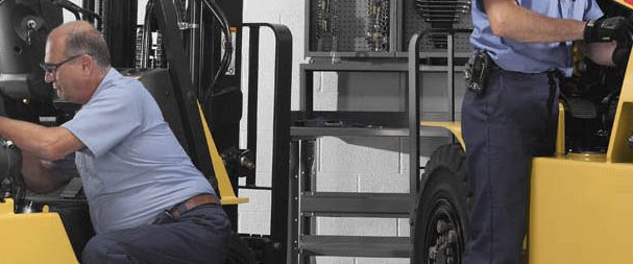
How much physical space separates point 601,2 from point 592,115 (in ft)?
1.91

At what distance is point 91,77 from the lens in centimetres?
536

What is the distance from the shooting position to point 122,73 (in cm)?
616

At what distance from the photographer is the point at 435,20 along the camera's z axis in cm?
921

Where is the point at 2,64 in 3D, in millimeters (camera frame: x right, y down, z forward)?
(-1388, -300, 6063)

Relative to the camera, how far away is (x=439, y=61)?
380 inches

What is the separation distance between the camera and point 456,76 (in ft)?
31.3

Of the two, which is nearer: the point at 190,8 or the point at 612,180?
the point at 612,180

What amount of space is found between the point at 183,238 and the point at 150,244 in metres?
0.16

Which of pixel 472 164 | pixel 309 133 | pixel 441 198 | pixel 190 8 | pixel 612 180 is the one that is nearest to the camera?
pixel 612 180

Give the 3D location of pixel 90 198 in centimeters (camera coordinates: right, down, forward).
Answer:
(-89, 26, 538)

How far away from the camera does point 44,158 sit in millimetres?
4997

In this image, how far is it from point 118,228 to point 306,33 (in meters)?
4.44

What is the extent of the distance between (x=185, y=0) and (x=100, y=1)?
567 mm

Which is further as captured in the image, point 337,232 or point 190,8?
point 337,232

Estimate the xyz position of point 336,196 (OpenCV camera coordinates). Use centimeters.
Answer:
(13, 43, 902)

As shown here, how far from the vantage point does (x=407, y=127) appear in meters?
9.14

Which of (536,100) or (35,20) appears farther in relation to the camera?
(35,20)

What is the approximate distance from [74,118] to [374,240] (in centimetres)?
415

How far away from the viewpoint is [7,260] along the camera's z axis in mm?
4852

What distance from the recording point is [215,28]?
7.21 m

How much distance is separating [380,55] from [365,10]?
0.44 metres

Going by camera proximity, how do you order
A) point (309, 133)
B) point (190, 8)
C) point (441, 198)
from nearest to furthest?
point (441, 198), point (190, 8), point (309, 133)
